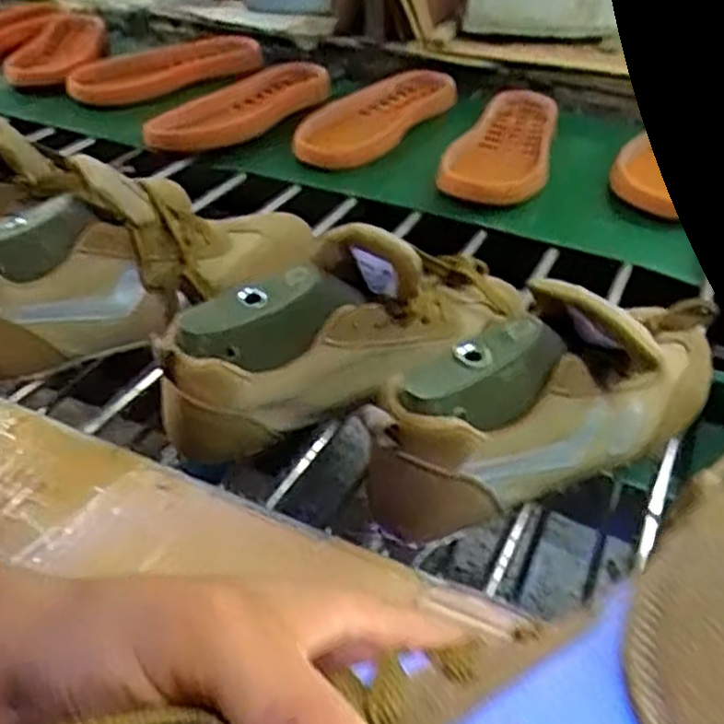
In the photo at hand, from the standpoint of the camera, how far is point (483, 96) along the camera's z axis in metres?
1.028

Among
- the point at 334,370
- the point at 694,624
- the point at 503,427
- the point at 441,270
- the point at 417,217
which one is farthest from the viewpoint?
the point at 417,217

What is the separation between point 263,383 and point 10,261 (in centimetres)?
21.8

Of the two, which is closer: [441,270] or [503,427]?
[503,427]

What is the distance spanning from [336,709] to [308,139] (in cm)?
80.8

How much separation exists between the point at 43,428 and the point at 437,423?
251mm

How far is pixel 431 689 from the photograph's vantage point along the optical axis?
0.166 meters

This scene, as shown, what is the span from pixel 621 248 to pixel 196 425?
460 millimetres

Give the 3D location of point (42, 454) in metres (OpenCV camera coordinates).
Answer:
(-0.191, 0.055, 0.442)

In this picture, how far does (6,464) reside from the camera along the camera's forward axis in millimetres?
437

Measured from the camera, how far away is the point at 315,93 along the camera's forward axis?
1035mm

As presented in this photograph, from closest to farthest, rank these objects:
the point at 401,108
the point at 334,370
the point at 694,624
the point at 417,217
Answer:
the point at 694,624 < the point at 334,370 < the point at 417,217 < the point at 401,108

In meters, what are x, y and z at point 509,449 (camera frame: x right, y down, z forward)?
(0.082, 0.049, 0.411)

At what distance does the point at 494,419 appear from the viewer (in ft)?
1.355

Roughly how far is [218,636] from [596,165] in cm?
84.6

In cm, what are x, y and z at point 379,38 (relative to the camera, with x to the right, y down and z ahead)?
(2.7, -50.5, 115.3)

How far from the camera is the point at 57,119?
1016 mm

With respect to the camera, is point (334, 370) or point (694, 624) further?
point (334, 370)

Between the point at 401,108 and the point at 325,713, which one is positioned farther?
the point at 401,108

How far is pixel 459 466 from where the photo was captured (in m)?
0.397

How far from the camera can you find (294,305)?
17.73 inches

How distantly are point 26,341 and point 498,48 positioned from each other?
0.809 m

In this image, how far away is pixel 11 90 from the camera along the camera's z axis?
100.7 centimetres
